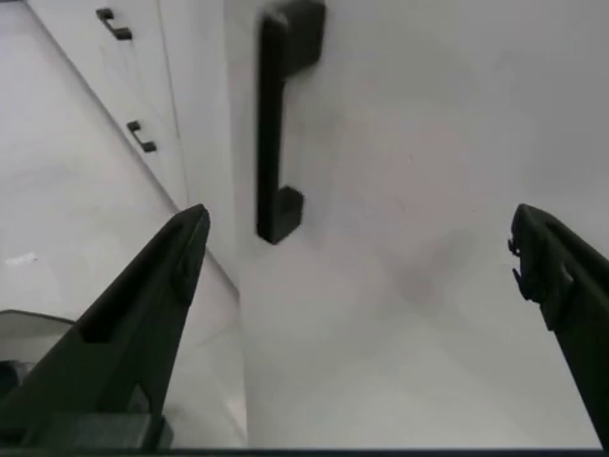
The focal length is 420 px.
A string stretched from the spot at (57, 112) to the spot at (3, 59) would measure 40.1 cm.
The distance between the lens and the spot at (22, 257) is 90.6 cm.
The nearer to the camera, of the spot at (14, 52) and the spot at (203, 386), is the spot at (203, 386).
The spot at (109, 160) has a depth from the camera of 109.6 cm.
